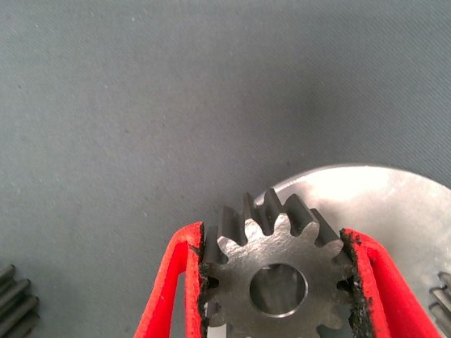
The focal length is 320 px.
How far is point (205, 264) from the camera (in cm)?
7.9
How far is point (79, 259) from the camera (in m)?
0.153
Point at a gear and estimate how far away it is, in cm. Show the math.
Pixel: (276, 260)
Edge pixels: (205, 270), (351, 270)
Size in the image = 351 − 205 = 146 px
Physical size ≈ 3.7 cm
Distance = focal length × physical size ÷ size in the image = 320 × 3.7 ÷ 146 = 8.1 cm
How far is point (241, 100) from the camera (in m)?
0.136
